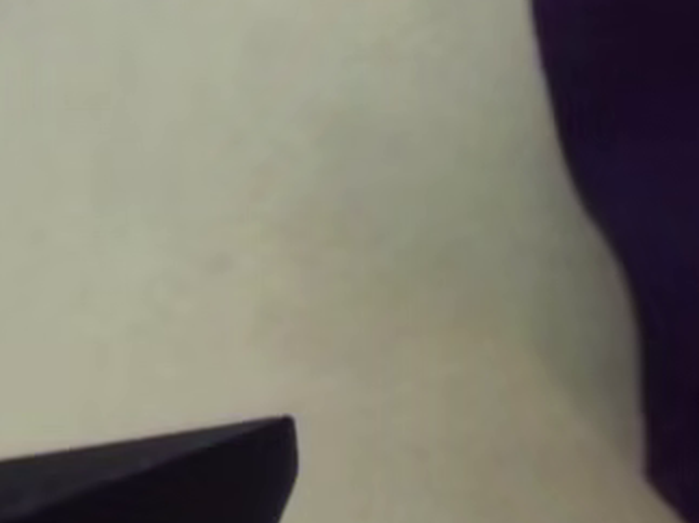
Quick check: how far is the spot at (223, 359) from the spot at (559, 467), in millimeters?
~89 millimeters
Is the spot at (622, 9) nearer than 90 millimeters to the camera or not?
No
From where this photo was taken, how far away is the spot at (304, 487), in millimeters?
~175 millimeters
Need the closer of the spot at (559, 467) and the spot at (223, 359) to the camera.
The spot at (559, 467)
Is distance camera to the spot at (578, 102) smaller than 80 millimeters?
No
